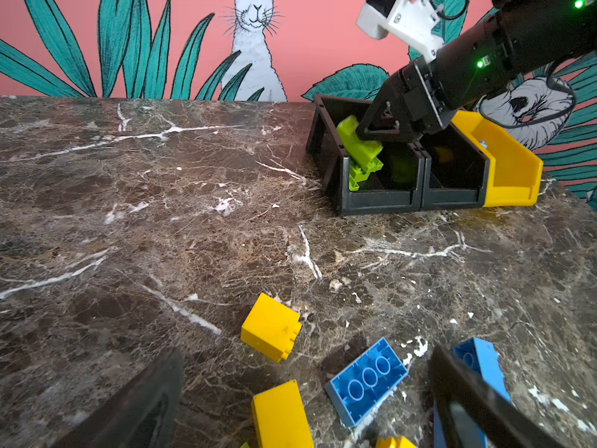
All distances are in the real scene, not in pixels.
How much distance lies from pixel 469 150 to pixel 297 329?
0.366 metres

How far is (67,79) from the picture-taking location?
38.8 centimetres

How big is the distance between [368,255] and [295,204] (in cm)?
11.4

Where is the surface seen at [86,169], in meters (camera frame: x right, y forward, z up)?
(-0.253, 0.304, 0.061)

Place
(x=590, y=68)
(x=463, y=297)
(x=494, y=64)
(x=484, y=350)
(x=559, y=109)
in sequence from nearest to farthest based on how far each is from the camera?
(x=494, y=64), (x=484, y=350), (x=463, y=297), (x=590, y=68), (x=559, y=109)

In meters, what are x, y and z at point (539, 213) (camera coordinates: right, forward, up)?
(0.441, 0.451, 0.018)

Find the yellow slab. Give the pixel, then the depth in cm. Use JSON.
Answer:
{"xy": [281, 414], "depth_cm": 17.5}

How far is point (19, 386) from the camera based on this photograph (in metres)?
0.181

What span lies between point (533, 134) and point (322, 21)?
609mm

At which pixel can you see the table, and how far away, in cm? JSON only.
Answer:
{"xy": [146, 194], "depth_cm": 30.0}

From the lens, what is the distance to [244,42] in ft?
1.450

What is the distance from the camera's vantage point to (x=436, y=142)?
1.436 feet

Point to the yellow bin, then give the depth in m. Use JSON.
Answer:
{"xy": [510, 174], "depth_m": 0.436}

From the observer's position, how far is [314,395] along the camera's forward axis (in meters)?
0.213

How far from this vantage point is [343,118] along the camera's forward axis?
398 millimetres

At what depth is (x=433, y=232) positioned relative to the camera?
36.0cm

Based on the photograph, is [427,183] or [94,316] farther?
[427,183]

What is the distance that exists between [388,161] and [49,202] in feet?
1.385

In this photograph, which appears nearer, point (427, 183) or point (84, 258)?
point (84, 258)

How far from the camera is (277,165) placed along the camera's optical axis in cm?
38.0
